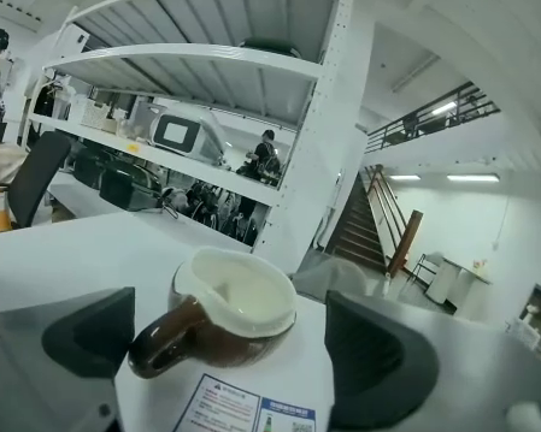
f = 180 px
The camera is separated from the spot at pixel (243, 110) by 1.037 meters.
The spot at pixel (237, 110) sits 1.040 meters from the camera.
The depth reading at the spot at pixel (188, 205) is 1.480 meters.
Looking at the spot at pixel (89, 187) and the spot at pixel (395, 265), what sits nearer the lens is the spot at pixel (89, 187).
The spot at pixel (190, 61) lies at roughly 0.571 meters from the camera.
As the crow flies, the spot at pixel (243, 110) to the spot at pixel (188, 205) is 0.925 meters.
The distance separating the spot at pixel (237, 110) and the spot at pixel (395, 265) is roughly 3.479 meters.
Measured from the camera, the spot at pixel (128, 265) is 0.168 meters away.
